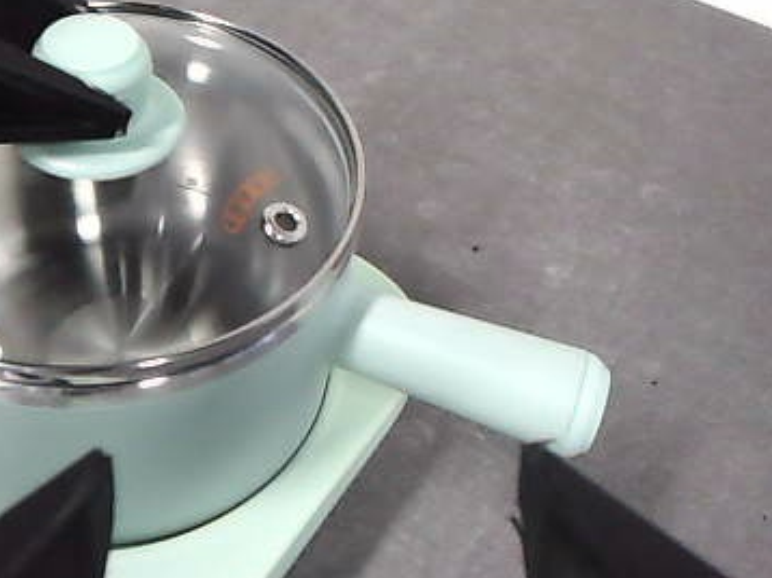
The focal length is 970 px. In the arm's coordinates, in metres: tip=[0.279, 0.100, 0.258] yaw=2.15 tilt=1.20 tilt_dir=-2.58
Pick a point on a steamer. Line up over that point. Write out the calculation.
Steamer: pixel (236, 423)
Going straight down, the gripper lands: below the image
Gap right in the image ≈ -0.016 m
Gap up in the image ≈ 0.099 m
Image right, in the arm's axes = (cos(yaw), sin(yaw)) = (cos(2.15), sin(2.15)) = (-0.547, 0.837)
Image up, in the arm's axes = (-sin(yaw), cos(yaw)) = (-0.837, -0.547)
Move = gap right × image right + gap up × image up = -0.016 × (-0.547, 0.837) + 0.099 × (-0.837, -0.547) = (-0.074, -0.068) m
New position = tip + move = (0.279, 0.100) + (-0.074, -0.068) = (0.205, 0.032) m
Distance to move = √((-0.074)² + (-0.068)²) = 0.100 m
Lined up already (within 0.02 m)? 0.100 ≥ 0.02, so no
